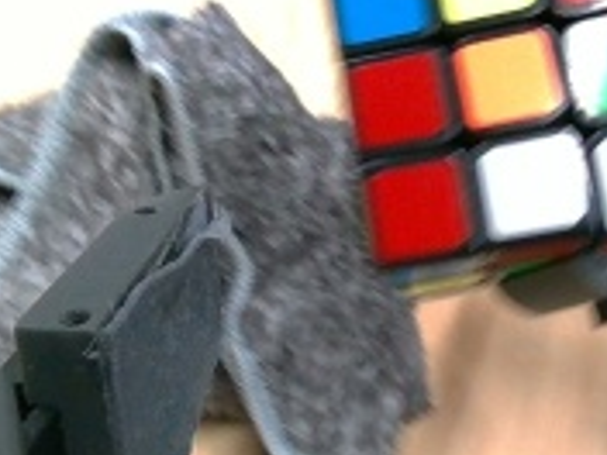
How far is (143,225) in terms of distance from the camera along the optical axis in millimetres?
93

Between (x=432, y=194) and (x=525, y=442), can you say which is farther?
(x=525, y=442)

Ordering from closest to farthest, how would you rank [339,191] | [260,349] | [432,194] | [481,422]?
[432,194], [260,349], [339,191], [481,422]

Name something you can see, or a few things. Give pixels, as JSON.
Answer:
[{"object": "cloth", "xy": [225, 229]}]

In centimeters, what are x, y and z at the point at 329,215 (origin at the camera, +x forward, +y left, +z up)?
(21.6, -0.8, 0.3)

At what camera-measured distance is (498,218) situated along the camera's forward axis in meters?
0.13

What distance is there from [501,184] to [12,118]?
0.16m

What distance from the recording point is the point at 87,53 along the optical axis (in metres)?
0.22

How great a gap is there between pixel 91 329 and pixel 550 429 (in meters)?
0.25

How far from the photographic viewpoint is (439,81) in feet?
0.43

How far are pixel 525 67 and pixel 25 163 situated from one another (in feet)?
0.48

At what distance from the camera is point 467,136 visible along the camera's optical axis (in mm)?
131

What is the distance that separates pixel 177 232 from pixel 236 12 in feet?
1.03

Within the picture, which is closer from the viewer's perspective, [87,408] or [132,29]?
[87,408]

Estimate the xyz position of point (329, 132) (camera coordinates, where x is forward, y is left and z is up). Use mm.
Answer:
(226, -8, 28)

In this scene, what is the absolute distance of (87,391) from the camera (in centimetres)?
7.2

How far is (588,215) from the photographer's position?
0.409 ft

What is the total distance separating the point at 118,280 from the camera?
80mm
